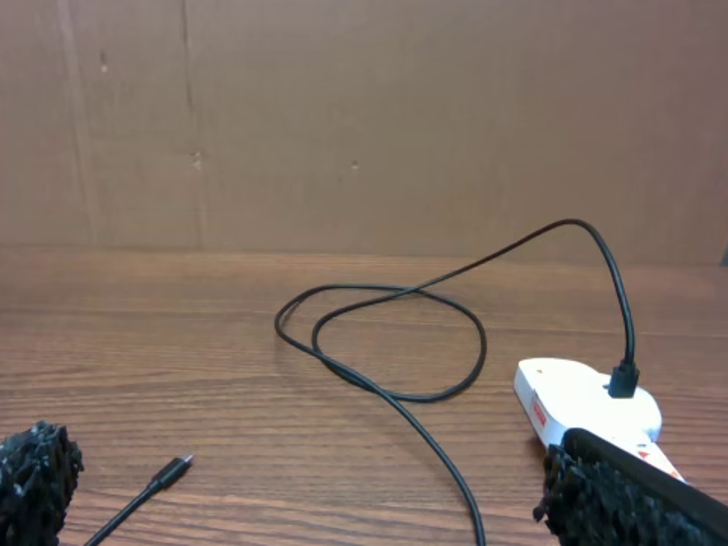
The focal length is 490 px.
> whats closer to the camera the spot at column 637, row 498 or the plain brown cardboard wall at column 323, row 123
The spot at column 637, row 498
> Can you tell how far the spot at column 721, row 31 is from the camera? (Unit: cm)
54.7 centimeters
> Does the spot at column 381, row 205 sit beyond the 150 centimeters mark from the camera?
No
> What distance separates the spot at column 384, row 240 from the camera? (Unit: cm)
63.2 centimeters
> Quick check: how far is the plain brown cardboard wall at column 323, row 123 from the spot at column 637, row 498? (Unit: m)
0.542 meters
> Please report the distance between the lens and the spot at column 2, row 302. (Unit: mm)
479 millimeters
